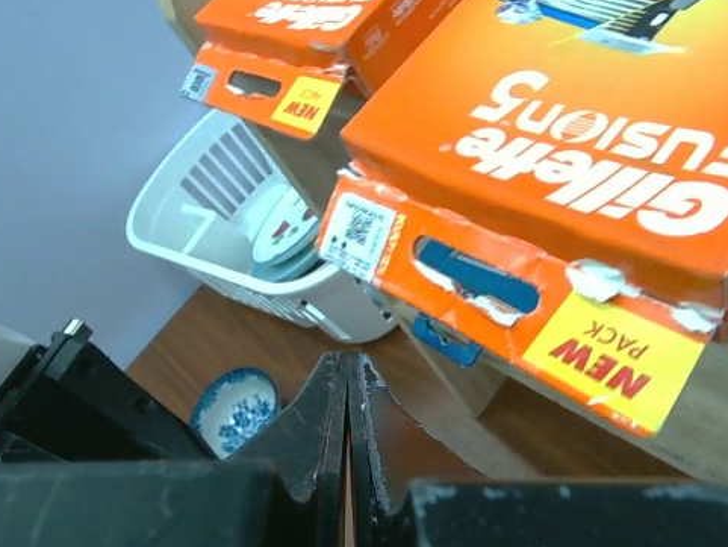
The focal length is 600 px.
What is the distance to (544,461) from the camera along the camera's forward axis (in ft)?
1.744

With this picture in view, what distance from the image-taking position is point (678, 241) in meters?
0.100

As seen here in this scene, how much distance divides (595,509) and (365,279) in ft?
0.396

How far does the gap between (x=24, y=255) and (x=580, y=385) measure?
0.798 m

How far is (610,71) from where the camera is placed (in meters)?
0.131

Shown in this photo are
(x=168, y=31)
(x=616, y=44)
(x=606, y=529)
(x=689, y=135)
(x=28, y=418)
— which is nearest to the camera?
(x=606, y=529)

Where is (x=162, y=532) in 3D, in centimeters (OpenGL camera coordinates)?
(-1.1, -1.4, -3.1)

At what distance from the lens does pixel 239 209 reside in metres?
0.908

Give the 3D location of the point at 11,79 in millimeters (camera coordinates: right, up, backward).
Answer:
(-401, 220, -671)

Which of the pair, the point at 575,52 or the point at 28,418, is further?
the point at 28,418

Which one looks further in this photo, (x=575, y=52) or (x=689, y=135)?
(x=575, y=52)

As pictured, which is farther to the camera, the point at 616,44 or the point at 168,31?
the point at 168,31

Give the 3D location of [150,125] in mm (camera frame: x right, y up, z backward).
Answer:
(-286, 198, -796)

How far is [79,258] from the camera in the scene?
2.621ft

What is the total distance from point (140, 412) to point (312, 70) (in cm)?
17.6

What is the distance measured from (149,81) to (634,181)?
2.541ft

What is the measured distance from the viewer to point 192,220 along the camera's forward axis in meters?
0.830

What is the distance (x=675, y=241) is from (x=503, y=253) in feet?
0.117

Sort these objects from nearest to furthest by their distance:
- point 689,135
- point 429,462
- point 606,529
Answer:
point 606,529
point 429,462
point 689,135

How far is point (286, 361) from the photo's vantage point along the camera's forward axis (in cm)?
73.4

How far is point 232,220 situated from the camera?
0.893m

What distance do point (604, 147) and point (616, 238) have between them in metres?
0.024

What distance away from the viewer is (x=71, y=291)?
80.8 cm
